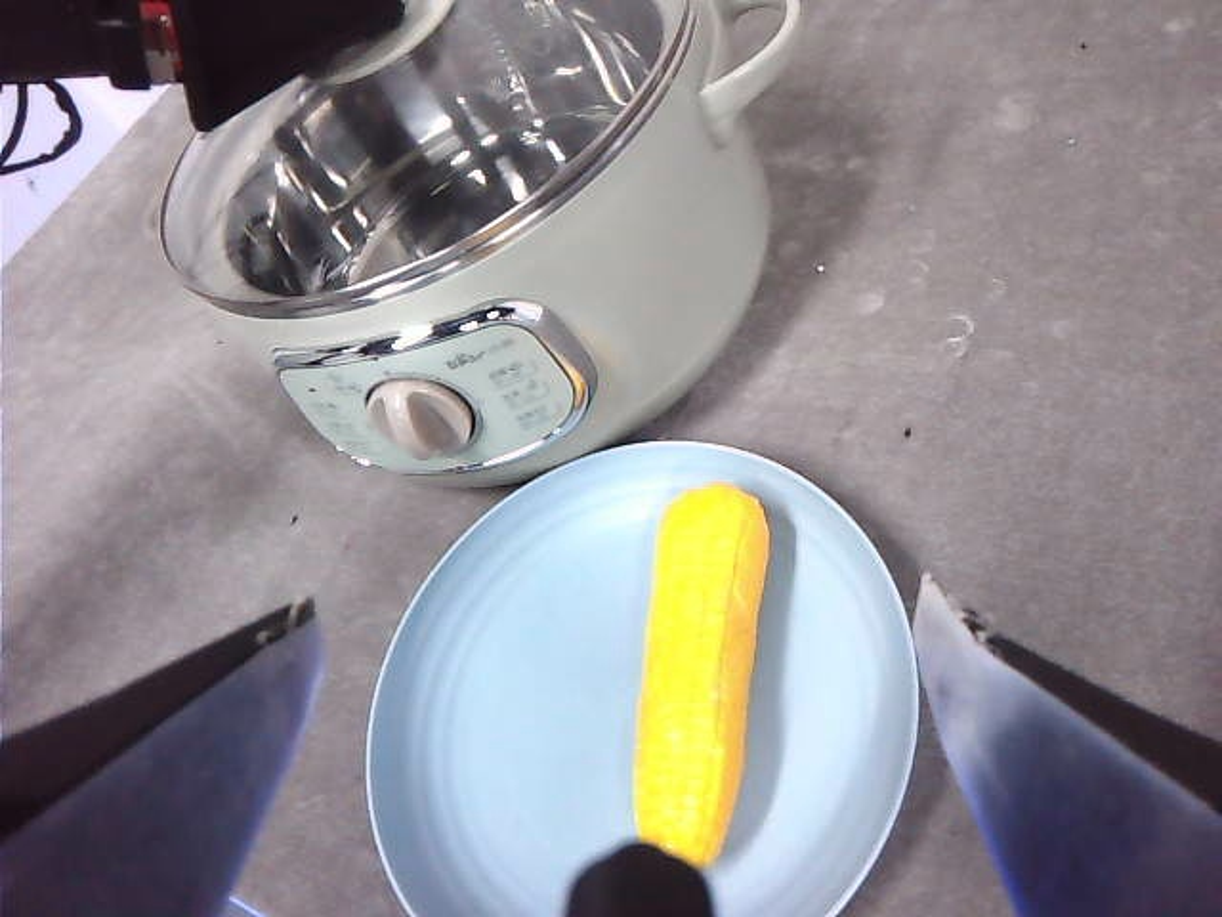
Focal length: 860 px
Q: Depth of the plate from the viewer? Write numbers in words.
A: three hundred thirty-eight millimetres
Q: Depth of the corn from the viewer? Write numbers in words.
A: two hundred seventy-eight millimetres
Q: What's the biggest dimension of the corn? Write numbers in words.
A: one hundred twenty-three millimetres
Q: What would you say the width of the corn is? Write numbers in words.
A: thirty-six millimetres
